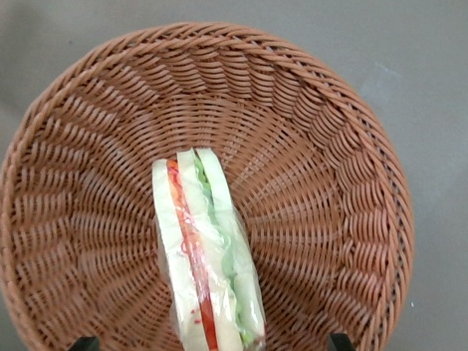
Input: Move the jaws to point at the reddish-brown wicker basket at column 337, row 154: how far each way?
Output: Go 3.3 in right and 2.5 in up.
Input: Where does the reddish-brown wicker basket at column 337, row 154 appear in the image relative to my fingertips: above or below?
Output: In the image, the reddish-brown wicker basket at column 337, row 154 is above the fingertips.
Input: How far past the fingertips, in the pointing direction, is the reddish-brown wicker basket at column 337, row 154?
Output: Estimated 5.2 in.
